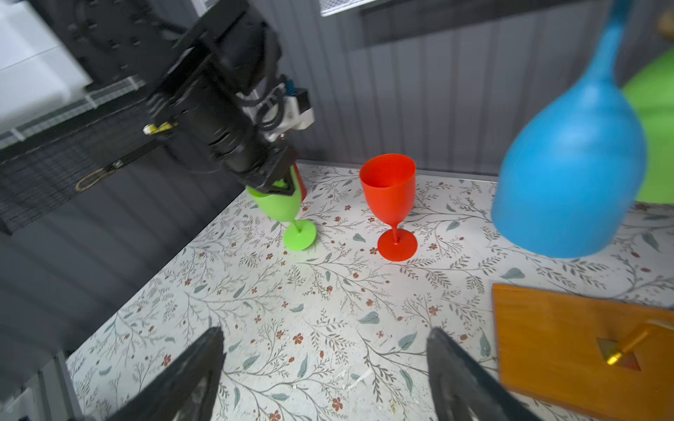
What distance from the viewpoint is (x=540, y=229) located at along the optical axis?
0.18 meters

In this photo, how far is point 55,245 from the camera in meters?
0.49

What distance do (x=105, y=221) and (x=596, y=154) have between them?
0.79m

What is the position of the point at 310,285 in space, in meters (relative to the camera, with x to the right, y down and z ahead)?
(-0.028, 0.143, 0.453)

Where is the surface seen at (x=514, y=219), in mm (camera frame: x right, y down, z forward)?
(156, 11, 194)

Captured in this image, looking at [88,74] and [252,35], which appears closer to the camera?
[88,74]

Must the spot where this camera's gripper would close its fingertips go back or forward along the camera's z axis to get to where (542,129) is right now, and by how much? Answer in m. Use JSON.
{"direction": "forward", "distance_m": 0.070}

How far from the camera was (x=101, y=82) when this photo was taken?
0.582 ft

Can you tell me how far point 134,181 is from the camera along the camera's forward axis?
58.4 cm

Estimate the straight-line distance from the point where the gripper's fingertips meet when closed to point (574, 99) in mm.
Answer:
203

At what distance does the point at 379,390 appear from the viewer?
0.31 m

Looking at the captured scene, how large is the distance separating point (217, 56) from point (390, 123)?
0.46 metres

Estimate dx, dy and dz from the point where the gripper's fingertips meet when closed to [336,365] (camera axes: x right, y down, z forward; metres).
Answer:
(0.018, 0.168, 0.249)

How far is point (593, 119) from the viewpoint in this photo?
0.466 feet

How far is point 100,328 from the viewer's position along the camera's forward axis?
0.54m

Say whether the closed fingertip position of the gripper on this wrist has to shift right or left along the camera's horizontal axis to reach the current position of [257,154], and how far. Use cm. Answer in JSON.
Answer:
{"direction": "left", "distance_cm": 7.9}

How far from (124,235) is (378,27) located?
73.4 centimetres

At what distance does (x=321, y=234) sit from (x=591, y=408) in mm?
428

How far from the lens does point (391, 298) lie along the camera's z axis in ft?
1.27

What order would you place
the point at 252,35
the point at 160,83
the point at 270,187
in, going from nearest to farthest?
the point at 160,83 → the point at 252,35 → the point at 270,187

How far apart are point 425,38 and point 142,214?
747 millimetres

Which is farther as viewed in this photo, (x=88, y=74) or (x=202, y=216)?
(x=202, y=216)

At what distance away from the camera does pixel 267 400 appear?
1.105 feet

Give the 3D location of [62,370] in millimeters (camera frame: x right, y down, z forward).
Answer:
(-534, 317, 481)

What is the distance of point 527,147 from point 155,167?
0.74 meters

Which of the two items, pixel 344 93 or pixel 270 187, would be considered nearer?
pixel 270 187

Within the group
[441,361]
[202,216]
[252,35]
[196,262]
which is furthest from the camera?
[202,216]
